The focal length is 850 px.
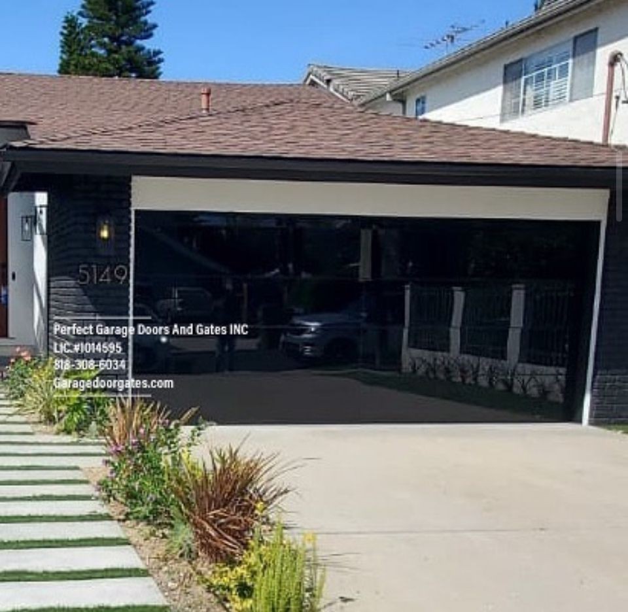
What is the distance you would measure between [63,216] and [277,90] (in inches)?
329

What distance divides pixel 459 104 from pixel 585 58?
4.48 meters

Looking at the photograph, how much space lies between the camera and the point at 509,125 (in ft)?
48.9

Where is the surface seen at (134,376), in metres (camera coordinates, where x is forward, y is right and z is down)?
(9.76, -2.06, 0.81)

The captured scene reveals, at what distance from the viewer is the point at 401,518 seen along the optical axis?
6.35 m

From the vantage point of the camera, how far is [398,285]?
409 inches

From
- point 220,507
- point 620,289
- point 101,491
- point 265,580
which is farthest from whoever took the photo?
point 620,289

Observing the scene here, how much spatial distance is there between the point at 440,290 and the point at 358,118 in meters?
2.64

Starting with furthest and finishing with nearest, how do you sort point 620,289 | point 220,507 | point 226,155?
1. point 620,289
2. point 226,155
3. point 220,507

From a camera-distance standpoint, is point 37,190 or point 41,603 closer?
point 41,603

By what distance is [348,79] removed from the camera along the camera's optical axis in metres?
20.8

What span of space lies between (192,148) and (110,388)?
2.83 meters

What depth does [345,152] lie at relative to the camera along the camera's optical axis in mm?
9500

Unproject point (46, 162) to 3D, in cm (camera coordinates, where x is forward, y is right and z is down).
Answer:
(851, -268, -144)

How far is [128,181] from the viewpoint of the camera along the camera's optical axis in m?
9.41

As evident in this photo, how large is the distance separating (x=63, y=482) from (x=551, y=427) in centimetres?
642

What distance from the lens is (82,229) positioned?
9.39 meters

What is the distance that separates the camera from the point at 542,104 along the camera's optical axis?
13.7 metres

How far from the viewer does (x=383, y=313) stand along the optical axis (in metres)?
10.4

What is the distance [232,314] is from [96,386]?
68.8 inches

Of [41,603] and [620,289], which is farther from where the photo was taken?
[620,289]

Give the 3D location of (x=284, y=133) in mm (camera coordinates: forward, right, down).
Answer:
(10117, -346, -2057)

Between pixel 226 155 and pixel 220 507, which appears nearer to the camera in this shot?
pixel 220 507
